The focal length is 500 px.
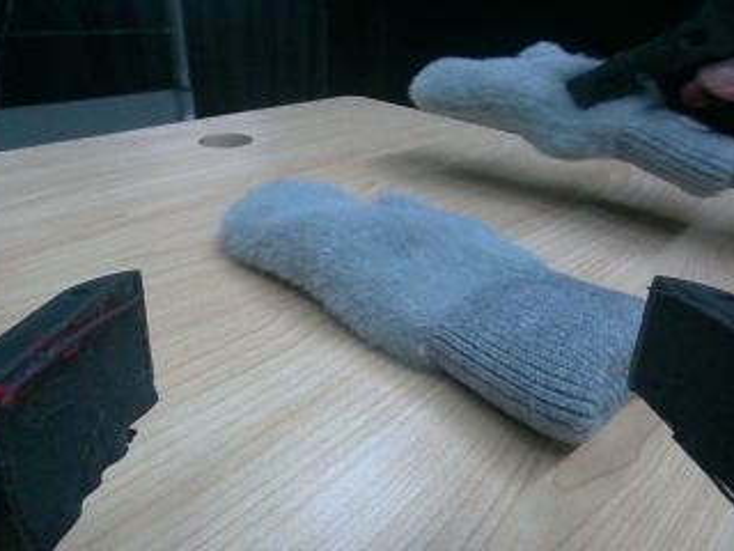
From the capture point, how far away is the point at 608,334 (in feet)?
0.56

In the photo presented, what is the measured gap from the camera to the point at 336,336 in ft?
0.71

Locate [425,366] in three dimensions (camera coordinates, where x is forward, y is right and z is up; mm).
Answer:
(198, 23, -36)

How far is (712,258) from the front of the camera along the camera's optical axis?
0.989 ft

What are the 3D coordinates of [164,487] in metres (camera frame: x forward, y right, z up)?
(0.147, -0.061, -0.064)

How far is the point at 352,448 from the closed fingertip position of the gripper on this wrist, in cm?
7.1

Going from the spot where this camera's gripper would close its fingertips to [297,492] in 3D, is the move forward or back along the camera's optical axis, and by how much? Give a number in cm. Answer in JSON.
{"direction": "forward", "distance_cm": 3.5}

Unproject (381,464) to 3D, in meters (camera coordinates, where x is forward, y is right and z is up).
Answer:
(0.160, 0.005, -0.061)

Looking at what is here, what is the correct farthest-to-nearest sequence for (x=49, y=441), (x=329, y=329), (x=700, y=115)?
(x=700, y=115) > (x=329, y=329) > (x=49, y=441)

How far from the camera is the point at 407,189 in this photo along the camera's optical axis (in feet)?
1.22

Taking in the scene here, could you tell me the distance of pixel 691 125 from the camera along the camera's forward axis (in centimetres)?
28.4

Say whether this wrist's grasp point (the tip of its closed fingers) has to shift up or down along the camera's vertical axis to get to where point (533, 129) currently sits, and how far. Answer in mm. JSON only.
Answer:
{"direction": "up", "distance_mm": 104}

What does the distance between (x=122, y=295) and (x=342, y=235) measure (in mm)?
147

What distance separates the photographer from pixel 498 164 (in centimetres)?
43.9

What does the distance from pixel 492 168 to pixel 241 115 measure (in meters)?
0.29

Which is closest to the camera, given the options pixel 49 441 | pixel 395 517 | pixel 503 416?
pixel 49 441

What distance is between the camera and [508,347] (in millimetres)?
173

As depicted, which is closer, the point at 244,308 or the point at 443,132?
the point at 244,308

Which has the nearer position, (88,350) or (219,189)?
(88,350)

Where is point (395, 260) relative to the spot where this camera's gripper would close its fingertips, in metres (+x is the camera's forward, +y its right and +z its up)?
(0.106, 0.008, 0.014)

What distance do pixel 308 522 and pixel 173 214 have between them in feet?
0.77

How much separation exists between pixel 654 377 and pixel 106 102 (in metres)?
1.25

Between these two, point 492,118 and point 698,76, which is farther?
point 492,118

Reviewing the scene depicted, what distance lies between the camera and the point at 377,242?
220 millimetres

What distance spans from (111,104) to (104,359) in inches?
48.28

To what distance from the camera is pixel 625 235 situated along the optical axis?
0.32 metres
